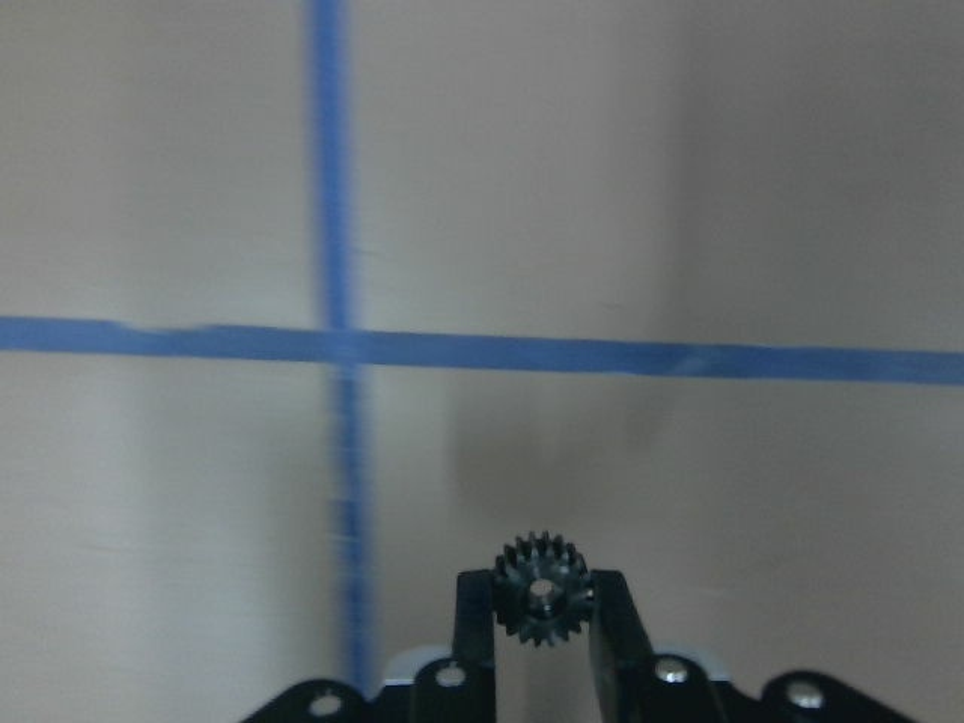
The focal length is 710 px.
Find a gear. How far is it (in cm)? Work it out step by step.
Pixel: (544, 580)
Edges: (543, 533), (543, 640)
Size in the image = 640 − 533 = 107 px
Actual size ≈ 2.2 cm
Distance = focal length × actual size ÷ size in the image = 710 × 2.2 ÷ 107 = 14.6 cm
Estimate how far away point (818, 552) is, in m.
0.219
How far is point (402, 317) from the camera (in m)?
0.203
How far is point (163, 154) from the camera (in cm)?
19.4
